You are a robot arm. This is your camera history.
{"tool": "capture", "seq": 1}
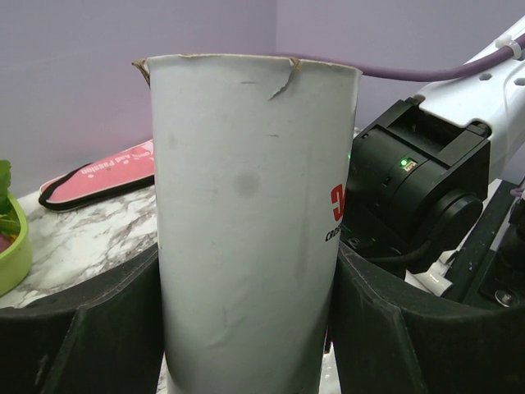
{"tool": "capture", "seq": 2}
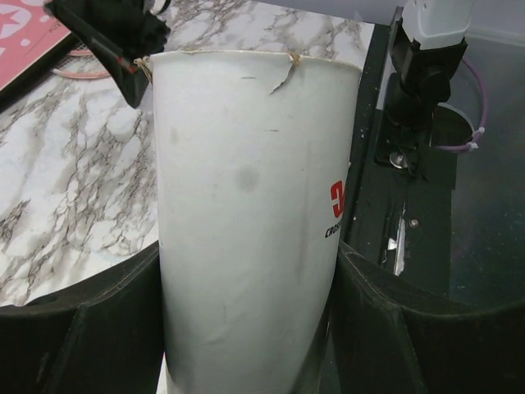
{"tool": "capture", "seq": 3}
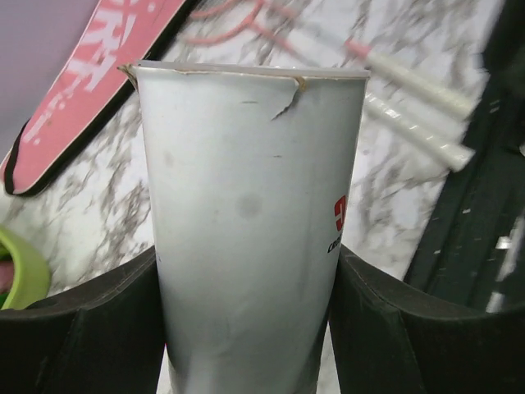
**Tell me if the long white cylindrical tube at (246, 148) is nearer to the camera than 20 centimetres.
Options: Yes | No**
Yes

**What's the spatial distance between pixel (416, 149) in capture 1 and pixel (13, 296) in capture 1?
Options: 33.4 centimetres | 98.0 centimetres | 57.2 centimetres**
57.2 centimetres

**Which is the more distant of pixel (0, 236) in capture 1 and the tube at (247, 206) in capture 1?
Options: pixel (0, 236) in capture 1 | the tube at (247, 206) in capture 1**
pixel (0, 236) in capture 1

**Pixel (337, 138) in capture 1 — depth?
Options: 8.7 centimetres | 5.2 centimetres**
8.7 centimetres

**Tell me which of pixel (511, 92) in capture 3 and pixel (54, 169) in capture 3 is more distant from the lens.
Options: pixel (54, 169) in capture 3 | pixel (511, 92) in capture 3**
pixel (54, 169) in capture 3

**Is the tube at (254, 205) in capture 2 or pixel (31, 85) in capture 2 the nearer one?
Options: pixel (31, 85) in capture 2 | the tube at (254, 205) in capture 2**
the tube at (254, 205) in capture 2

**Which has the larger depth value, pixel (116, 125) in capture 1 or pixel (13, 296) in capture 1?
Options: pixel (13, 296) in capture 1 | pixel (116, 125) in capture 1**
pixel (116, 125) in capture 1

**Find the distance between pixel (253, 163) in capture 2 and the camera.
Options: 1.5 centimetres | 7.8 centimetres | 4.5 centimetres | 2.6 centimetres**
7.8 centimetres

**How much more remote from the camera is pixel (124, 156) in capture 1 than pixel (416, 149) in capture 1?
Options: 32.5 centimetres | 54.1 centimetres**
54.1 centimetres

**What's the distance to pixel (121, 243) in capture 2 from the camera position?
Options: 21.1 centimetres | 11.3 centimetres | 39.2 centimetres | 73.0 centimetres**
39.2 centimetres

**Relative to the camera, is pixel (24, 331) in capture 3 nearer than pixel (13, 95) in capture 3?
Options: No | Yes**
Yes

